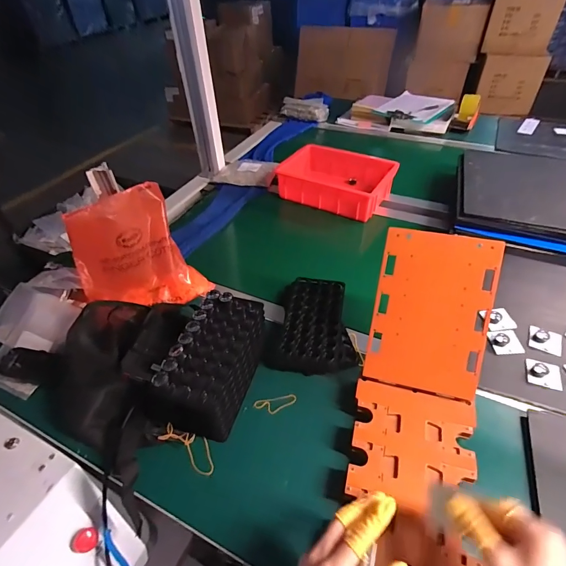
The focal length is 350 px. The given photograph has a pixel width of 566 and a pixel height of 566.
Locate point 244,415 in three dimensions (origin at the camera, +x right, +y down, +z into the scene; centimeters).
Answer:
(-6.1, 20.7, 54.4)

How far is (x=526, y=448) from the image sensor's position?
493 millimetres

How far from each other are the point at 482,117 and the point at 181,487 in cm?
151.2

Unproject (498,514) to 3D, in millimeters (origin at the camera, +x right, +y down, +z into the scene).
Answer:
(204, 220, 329)

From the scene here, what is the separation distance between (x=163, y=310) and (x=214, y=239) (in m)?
0.539

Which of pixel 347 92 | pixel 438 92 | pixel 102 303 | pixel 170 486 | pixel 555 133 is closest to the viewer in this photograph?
pixel 170 486

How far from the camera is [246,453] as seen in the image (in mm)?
518

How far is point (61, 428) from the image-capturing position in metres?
0.535

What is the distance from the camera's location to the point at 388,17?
228.0 cm

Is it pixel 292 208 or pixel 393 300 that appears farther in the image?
pixel 292 208

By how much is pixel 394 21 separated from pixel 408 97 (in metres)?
1.469

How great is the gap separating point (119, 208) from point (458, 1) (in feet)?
7.607

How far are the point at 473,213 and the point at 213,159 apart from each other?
732 mm

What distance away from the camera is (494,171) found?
890mm

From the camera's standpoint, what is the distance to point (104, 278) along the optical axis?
2.174 ft

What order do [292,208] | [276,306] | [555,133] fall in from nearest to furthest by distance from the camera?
1. [276,306]
2. [292,208]
3. [555,133]

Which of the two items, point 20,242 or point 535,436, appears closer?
point 535,436

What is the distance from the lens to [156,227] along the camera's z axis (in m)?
0.630

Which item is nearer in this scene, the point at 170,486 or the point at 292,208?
the point at 170,486

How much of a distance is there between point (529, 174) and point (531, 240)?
0.817 feet

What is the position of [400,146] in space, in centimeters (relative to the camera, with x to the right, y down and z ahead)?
(43.6, -50.8, 129.5)

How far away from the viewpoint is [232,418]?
52.8cm

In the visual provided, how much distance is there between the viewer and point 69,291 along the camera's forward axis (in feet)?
2.206
